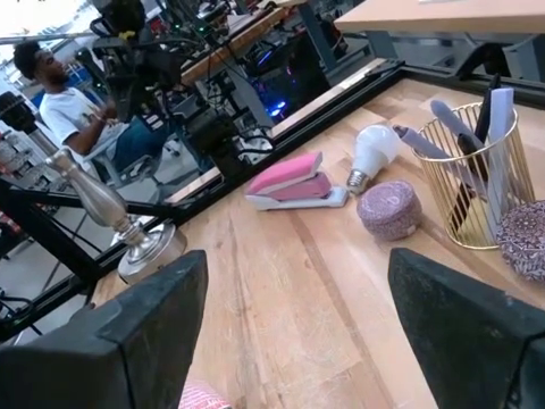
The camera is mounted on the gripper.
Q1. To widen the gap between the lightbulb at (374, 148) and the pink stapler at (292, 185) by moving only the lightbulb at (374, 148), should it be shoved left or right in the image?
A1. right

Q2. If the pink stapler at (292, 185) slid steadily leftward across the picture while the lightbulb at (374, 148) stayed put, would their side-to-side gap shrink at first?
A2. no

